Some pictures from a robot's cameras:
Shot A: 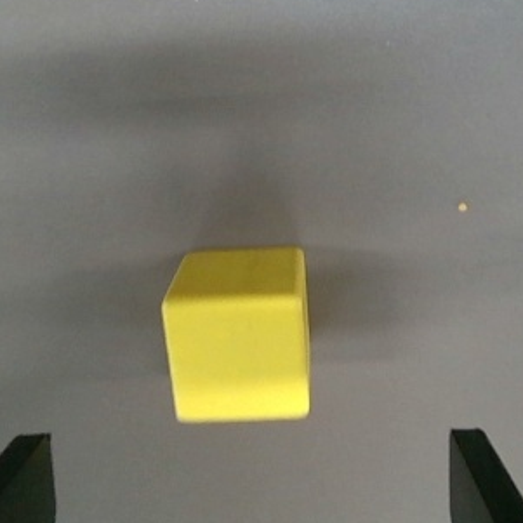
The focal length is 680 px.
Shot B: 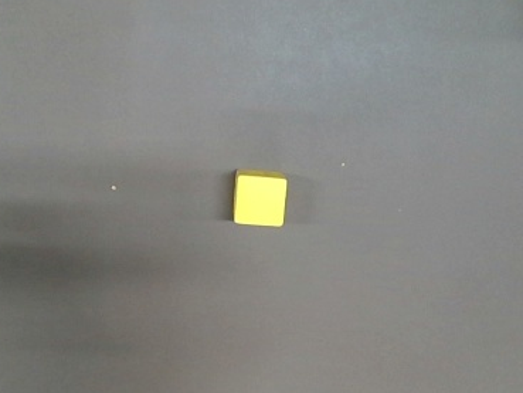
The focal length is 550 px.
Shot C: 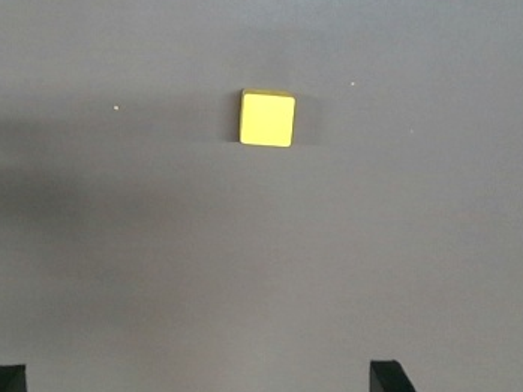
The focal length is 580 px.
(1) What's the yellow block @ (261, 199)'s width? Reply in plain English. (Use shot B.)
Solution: From the image, the width of the yellow block @ (261, 199) is estimated at 0.054 meters.
